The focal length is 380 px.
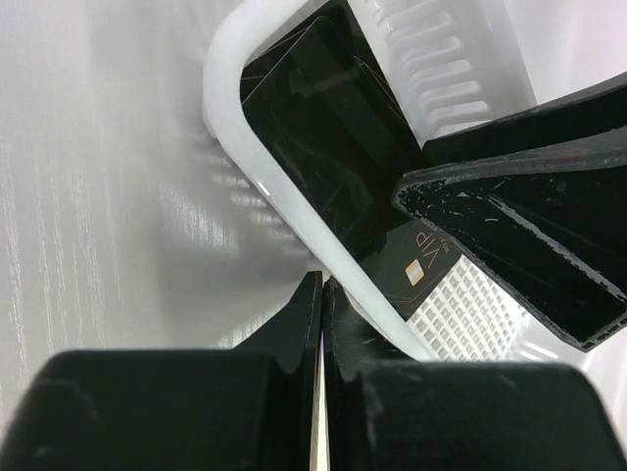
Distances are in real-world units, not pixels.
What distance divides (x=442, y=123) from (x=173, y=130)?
0.114 metres

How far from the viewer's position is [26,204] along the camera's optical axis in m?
0.097

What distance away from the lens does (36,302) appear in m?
0.102

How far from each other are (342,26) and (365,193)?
6.1 cm

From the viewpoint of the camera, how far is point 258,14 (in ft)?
0.356

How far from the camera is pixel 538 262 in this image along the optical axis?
122 mm

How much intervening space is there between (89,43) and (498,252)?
0.449ft

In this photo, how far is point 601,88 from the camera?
0.126 metres

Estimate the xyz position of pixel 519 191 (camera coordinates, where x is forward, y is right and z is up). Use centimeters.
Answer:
(11.7, 6.2, 1.4)

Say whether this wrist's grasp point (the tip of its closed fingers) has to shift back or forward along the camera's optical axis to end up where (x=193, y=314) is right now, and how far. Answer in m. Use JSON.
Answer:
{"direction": "back", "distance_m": 0.022}

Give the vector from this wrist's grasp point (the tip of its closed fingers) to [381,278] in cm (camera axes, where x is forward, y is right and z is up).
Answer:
(1.7, 2.6, 0.1)

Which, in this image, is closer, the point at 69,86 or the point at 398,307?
the point at 69,86

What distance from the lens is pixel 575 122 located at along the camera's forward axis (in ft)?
0.426

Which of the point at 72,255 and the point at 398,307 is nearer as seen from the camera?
the point at 72,255

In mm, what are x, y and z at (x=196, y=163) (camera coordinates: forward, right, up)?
(119, -38, 23)

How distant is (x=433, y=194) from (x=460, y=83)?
0.181 ft

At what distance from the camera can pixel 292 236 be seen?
144 millimetres

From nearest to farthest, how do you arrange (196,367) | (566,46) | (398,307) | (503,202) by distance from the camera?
(196,367)
(503,202)
(398,307)
(566,46)

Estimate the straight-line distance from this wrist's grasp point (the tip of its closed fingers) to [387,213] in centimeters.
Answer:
4.2

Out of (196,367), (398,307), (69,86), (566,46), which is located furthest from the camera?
(566,46)

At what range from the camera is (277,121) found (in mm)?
128

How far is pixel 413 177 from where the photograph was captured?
14.0 centimetres

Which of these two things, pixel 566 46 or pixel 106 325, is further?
pixel 566 46

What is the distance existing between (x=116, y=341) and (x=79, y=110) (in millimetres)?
67

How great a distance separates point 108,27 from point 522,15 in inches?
7.86

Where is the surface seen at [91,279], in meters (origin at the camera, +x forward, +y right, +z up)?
(0.108, -0.065, -0.012)

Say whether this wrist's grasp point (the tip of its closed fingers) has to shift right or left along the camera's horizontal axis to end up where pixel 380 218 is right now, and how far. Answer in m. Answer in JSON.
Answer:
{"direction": "right", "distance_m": 0.025}
